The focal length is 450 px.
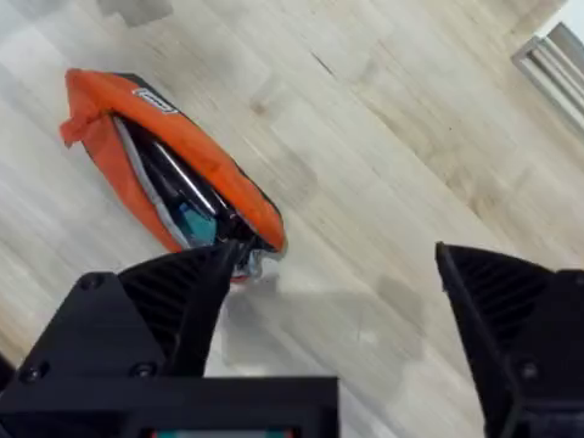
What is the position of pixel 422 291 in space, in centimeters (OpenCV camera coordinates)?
(13.6, 7.5, 45.3)

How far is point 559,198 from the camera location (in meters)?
0.474

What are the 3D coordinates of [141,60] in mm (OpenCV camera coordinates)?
(-149, -159, 457)

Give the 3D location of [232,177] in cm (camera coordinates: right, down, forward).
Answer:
(-4.8, -3.4, 37.0)

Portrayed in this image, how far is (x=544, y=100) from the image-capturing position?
0.486 metres

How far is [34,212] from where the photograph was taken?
436 mm

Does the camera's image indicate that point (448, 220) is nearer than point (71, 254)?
No

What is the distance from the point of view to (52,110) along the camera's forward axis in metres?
0.446

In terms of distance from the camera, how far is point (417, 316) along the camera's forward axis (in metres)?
0.450

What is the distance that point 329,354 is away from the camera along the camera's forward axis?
44.0 centimetres

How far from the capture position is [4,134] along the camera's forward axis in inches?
17.35

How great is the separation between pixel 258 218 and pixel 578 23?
395 millimetres

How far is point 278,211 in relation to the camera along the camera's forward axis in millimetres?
442

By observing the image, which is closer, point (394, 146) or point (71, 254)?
point (71, 254)

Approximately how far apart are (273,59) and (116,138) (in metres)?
0.194

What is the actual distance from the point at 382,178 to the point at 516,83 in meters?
0.197

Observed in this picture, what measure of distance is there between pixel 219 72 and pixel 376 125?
171 millimetres

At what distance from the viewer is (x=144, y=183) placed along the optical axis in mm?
357

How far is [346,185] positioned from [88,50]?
287mm

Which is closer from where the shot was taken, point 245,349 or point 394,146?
point 245,349

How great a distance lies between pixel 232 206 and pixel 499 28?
376 mm
